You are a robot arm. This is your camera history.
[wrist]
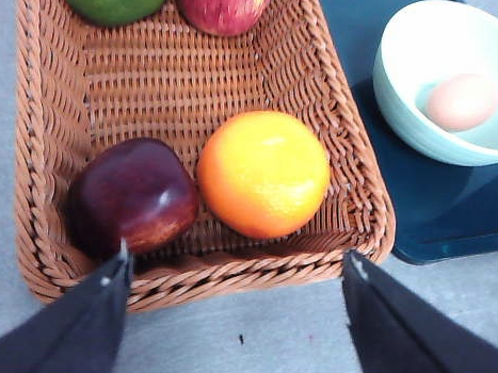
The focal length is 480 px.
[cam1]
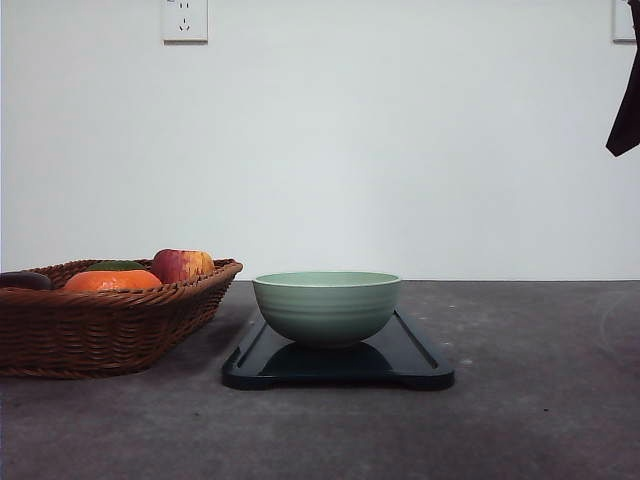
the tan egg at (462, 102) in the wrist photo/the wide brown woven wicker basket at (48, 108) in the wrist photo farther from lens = tan egg
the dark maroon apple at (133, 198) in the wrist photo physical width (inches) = 2.7
